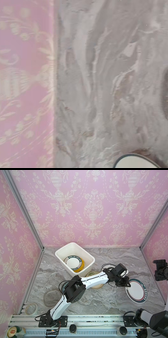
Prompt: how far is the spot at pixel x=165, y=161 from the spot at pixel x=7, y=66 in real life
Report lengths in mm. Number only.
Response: 416

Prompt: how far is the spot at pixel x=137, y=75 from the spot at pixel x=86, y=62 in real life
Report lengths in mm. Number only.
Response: 146

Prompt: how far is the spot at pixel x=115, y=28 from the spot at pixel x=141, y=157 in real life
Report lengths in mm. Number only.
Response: 231

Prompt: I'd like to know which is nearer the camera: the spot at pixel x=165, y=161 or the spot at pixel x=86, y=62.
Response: spot at pixel x=165, y=161

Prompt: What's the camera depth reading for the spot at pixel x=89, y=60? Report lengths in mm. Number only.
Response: 484

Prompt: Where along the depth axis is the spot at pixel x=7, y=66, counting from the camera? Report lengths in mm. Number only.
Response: 563

